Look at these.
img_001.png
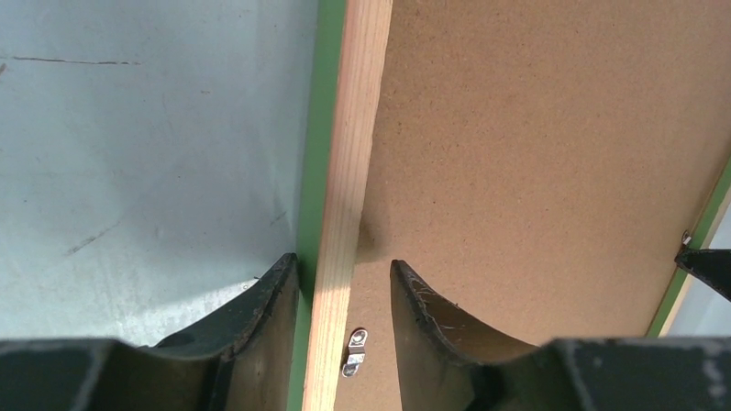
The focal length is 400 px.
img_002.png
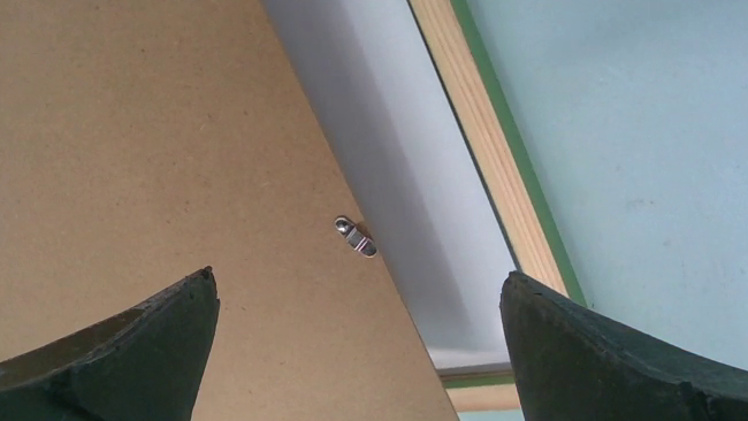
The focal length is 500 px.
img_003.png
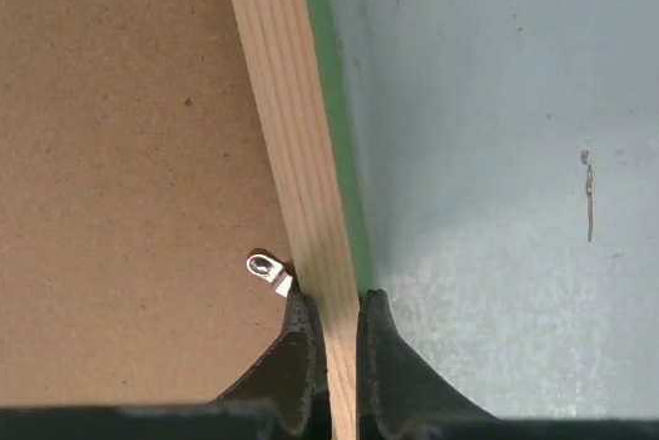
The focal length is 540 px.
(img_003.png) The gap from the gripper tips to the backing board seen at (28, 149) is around 98 mm.
